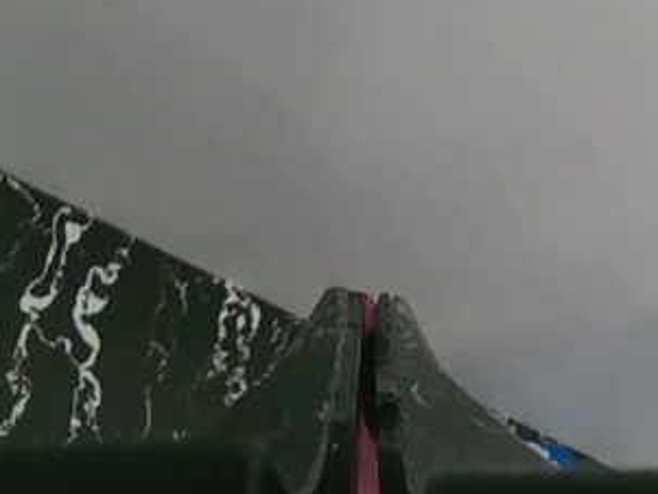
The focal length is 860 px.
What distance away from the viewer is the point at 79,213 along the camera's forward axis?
0.696 meters

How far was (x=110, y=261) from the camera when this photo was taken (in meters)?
0.693

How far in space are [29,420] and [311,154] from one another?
26.8 cm

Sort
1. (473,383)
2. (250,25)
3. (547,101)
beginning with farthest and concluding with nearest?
(473,383)
(547,101)
(250,25)

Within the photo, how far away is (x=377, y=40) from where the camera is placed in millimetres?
556

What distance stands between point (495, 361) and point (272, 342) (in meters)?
0.245

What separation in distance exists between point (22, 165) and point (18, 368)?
16.0cm

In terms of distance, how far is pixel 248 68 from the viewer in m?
0.579

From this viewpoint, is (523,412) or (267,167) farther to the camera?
(523,412)

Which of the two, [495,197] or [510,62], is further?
[495,197]

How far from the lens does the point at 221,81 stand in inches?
23.17

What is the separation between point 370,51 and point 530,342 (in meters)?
0.400

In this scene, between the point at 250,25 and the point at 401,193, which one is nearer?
the point at 250,25

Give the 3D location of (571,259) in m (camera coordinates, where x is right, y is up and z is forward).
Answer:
(0.213, -0.010, 0.736)

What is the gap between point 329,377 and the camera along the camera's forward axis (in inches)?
4.20

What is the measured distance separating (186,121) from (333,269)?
20.5 centimetres

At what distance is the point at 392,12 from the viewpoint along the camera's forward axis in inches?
21.19

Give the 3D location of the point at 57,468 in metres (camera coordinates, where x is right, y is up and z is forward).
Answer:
(-0.011, -0.009, 0.036)

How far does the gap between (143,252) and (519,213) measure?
0.312 meters

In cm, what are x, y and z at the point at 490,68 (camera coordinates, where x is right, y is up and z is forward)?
(11.1, 12.2, 57.2)

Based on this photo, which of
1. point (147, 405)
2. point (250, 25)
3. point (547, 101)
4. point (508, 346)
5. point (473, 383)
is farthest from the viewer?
point (473, 383)

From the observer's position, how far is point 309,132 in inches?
24.56

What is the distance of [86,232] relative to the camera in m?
0.689
